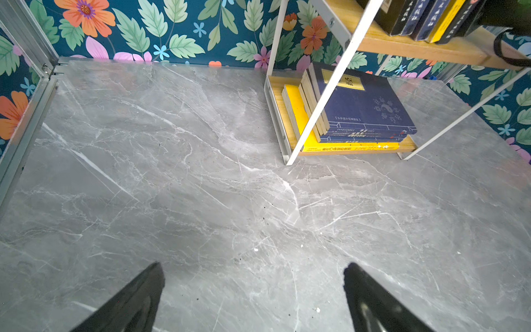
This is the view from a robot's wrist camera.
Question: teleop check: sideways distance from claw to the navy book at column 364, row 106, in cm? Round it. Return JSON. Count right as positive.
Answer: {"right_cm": 19}

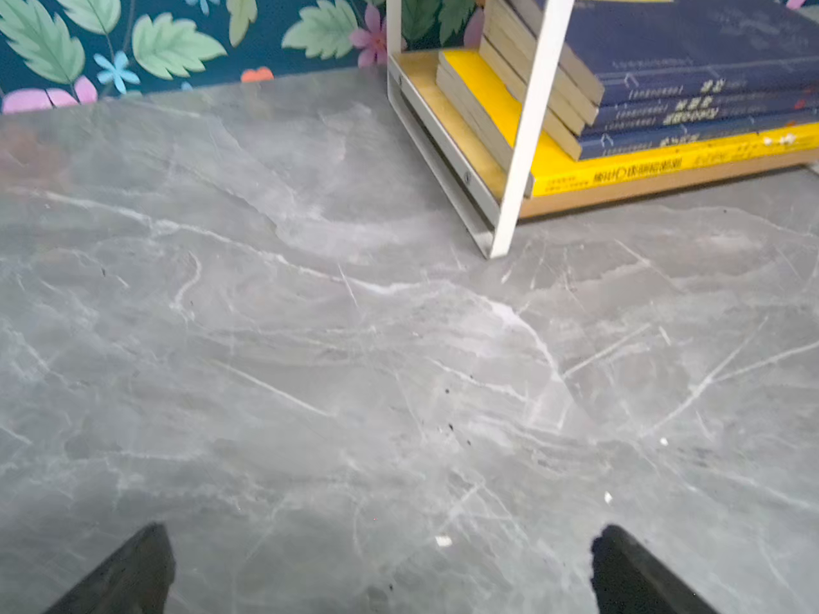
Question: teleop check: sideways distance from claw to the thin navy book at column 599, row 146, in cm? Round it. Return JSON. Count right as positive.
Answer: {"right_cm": 11}

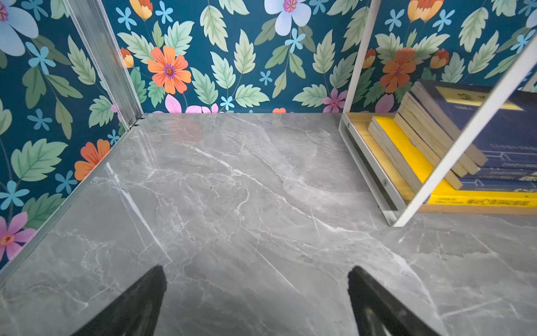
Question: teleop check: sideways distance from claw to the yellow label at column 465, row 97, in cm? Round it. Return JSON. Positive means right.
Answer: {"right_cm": 25}

